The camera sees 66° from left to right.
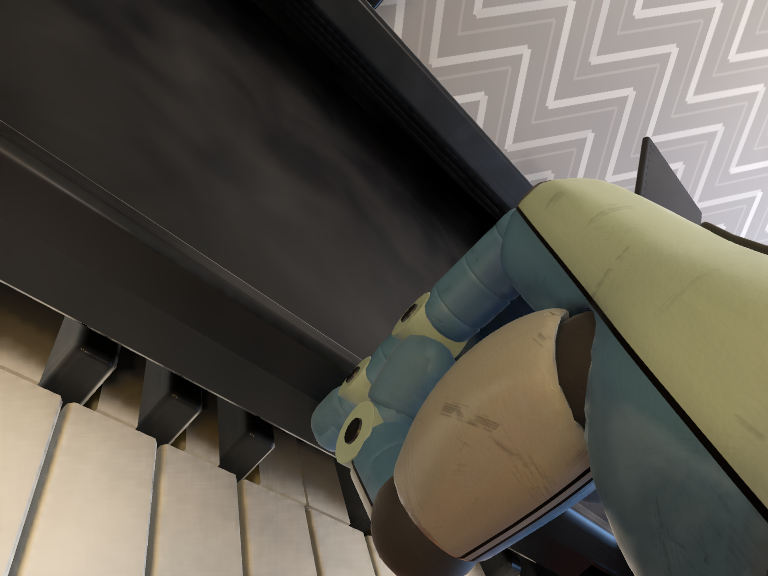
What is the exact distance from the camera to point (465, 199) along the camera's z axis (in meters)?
0.560

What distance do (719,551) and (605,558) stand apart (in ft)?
0.642

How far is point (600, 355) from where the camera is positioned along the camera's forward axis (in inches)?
2.72

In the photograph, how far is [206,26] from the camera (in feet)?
0.714

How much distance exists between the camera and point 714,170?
2.420ft

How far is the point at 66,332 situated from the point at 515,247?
4.34 inches

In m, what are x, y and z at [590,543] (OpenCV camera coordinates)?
(0.076, 0.093, 0.214)

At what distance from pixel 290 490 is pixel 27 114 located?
0.112 m

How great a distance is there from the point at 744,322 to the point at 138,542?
110 millimetres

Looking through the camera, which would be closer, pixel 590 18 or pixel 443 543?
pixel 443 543

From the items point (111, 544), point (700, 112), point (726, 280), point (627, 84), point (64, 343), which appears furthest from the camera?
point (700, 112)

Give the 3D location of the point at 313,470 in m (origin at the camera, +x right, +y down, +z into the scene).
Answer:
(-0.022, 0.056, 0.181)

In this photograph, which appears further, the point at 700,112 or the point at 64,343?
the point at 700,112

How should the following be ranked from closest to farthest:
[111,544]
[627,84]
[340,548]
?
[111,544] → [340,548] → [627,84]

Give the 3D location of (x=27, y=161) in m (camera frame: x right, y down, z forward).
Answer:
(-0.065, -0.023, 0.107)

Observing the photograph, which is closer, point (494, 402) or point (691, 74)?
point (494, 402)

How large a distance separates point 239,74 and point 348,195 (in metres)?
0.059

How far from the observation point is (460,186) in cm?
56.7

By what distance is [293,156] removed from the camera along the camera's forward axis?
0.209 meters

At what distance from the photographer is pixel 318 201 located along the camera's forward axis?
202 mm

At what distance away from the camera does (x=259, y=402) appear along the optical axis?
0.145 metres

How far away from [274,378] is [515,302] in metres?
0.061

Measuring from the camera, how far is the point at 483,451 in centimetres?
7.8
